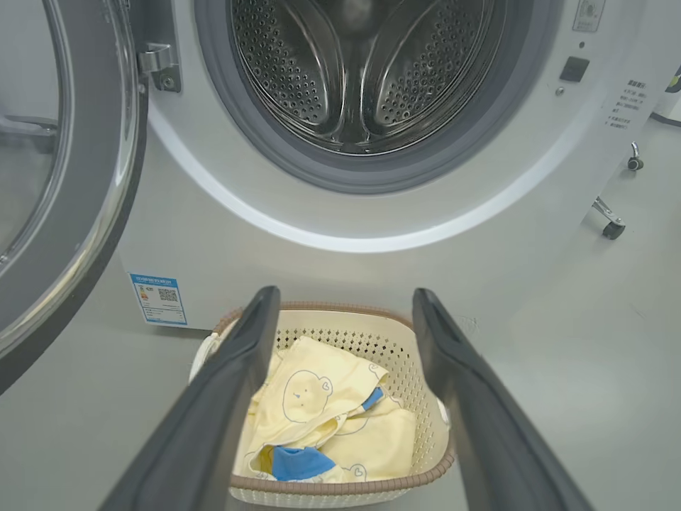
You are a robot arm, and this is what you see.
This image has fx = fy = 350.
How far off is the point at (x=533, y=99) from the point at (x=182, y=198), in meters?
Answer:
It comes to 0.383 meters.
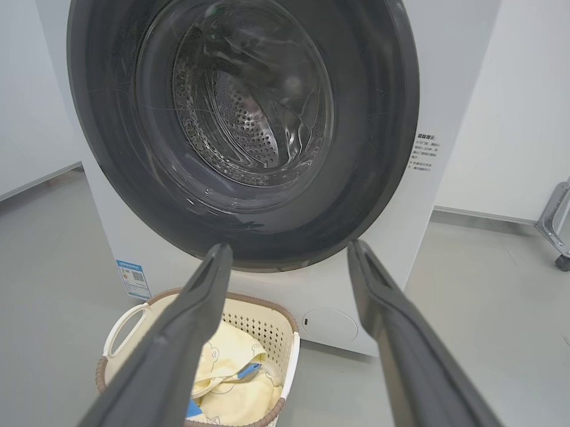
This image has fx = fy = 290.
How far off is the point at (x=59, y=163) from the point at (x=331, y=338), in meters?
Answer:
It comes to 1.192 meters.
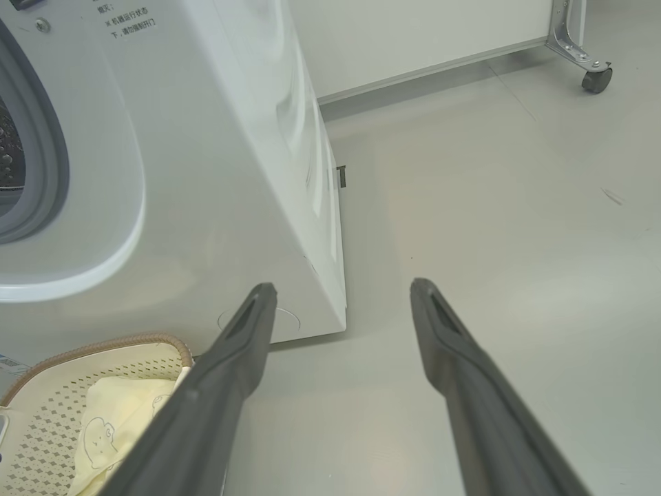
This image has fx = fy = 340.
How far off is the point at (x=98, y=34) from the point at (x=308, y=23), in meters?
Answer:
It comes to 0.636 meters.
